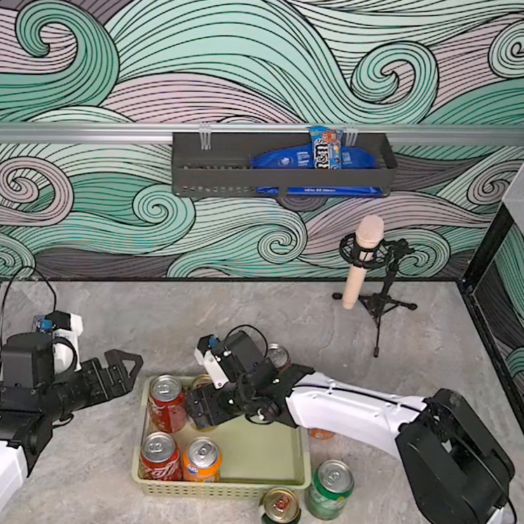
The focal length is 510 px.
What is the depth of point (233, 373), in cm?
75.3
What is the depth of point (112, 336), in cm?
113.0
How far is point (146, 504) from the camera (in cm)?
88.9
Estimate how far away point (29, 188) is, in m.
1.089
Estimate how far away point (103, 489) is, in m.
0.906
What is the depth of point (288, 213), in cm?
114.8
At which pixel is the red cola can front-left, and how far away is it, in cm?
(160, 450), 83.0 cm
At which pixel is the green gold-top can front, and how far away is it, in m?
(281, 508), 0.772 m
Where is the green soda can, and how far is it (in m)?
(329, 496), 0.792 m
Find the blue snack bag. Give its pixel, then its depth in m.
(356, 157), 0.939 m
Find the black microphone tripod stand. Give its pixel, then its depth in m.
(380, 262), 0.949 m
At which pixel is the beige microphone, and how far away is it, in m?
(371, 229), 0.917 m
